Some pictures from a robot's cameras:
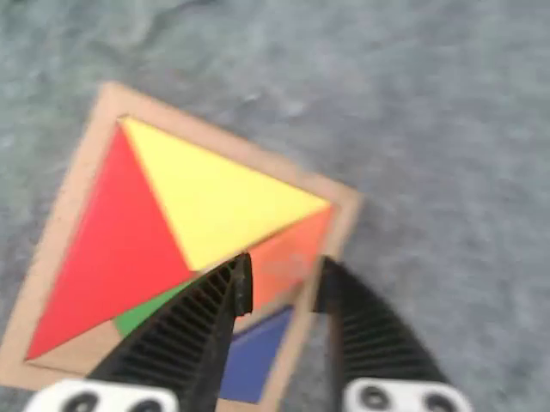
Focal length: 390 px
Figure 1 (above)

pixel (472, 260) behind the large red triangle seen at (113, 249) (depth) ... 6.4 cm
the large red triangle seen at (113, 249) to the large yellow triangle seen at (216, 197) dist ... 4.6 cm
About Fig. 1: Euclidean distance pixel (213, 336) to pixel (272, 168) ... 9.5 cm
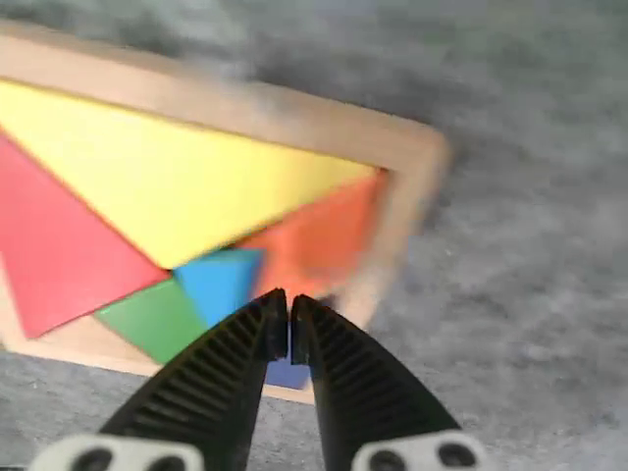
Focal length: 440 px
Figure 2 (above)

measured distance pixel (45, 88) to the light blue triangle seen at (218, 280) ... 7.1 cm
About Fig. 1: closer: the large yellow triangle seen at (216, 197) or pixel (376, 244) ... the large yellow triangle seen at (216, 197)
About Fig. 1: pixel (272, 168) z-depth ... 17.6 cm
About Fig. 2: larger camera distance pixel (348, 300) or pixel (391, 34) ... pixel (348, 300)
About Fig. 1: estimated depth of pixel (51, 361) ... 15.8 cm
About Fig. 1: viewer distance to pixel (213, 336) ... 9.5 cm
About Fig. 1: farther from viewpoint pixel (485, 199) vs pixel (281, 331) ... pixel (485, 199)
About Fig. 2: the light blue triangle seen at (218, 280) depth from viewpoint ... 14.5 cm
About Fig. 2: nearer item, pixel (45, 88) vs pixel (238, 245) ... pixel (45, 88)
